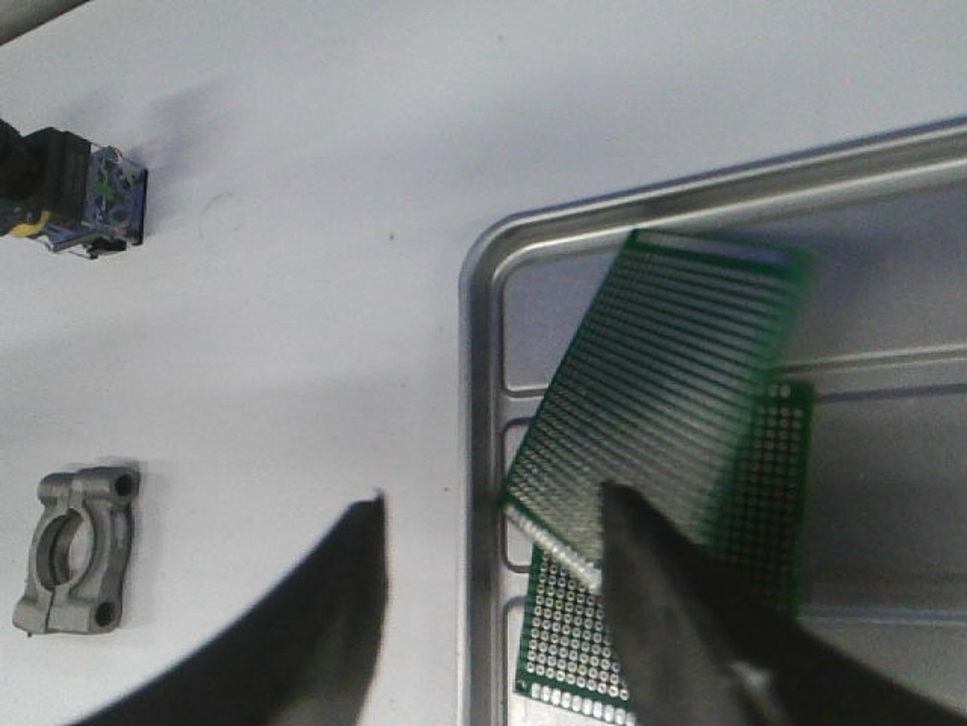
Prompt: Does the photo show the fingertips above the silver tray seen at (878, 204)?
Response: no

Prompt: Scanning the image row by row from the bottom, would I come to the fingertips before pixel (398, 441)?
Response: yes

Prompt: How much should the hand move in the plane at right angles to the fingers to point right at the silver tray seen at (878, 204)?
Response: right 8.8 cm; up 4.1 cm

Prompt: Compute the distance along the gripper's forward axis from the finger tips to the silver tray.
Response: about 7.5 cm

